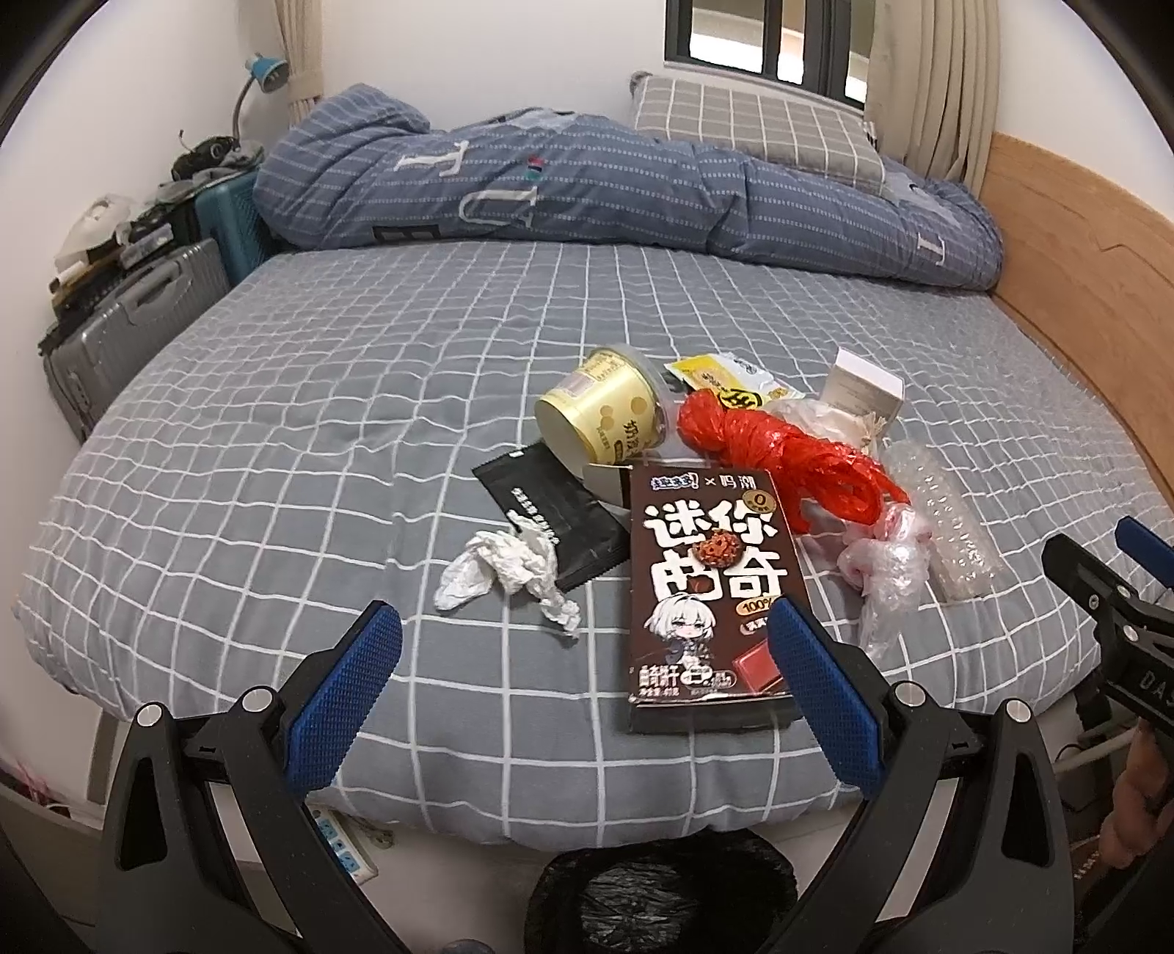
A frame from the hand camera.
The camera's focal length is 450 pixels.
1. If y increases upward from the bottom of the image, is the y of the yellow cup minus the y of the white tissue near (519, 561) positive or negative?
Positive.
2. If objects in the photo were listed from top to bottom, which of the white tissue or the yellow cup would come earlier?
The yellow cup.
